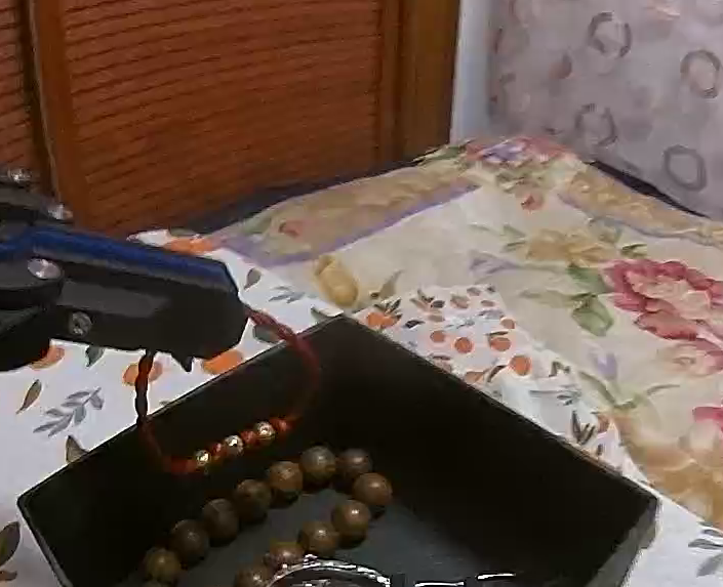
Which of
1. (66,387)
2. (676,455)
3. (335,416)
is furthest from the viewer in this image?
(676,455)

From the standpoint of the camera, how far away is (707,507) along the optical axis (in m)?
0.517

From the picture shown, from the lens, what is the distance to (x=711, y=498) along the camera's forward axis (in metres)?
0.530

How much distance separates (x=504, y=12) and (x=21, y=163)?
174.2 cm

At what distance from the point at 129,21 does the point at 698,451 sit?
95.4 centimetres

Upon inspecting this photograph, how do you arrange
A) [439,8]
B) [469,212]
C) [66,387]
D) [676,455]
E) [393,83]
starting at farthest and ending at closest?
[439,8] → [393,83] → [469,212] → [676,455] → [66,387]

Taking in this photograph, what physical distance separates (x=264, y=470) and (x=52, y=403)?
13.1 centimetres

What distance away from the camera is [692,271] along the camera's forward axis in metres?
0.995

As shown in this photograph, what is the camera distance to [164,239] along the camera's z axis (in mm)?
423

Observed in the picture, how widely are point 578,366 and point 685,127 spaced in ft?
4.550

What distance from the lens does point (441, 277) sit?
92.6 cm

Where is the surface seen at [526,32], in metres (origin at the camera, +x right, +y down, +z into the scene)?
(0.531, -0.932, 2.015)

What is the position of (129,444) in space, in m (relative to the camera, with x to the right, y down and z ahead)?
(-0.070, 0.042, 0.176)

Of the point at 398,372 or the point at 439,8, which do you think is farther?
the point at 439,8

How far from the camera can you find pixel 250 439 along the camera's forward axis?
8.22 inches

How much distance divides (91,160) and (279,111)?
368 mm

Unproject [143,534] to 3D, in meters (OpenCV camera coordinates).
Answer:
(-0.074, 0.076, 0.190)

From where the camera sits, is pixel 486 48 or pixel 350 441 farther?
pixel 486 48

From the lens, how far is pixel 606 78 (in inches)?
73.88

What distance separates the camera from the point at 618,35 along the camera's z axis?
178.8 centimetres

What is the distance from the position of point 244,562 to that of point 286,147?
3.422 feet

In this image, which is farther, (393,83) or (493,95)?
(493,95)

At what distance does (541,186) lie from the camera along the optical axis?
1234mm
